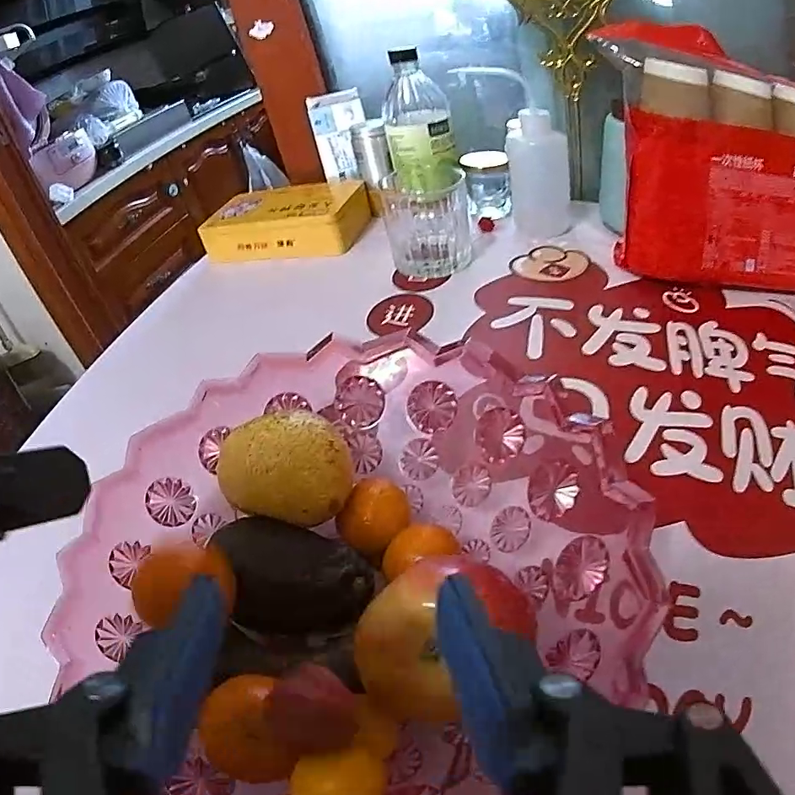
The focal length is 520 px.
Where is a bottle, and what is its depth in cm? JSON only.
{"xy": [418, 127], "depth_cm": 44.7}
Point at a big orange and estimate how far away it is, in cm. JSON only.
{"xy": [240, 743], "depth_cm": 17.0}
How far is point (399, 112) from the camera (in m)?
0.451
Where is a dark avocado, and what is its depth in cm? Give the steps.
Location: (301, 584)
Opposite edges: (293, 525), (293, 634)
Span in the image = 634 - 525 = 109 px
Physical span: about 5.2 cm
Depth = focal length * physical span / span in the image = 520 * 5.2 / 109 = 24.8 cm
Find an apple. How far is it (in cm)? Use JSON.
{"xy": [400, 664], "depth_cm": 17.1}
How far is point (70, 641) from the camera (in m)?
0.213
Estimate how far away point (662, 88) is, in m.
0.258
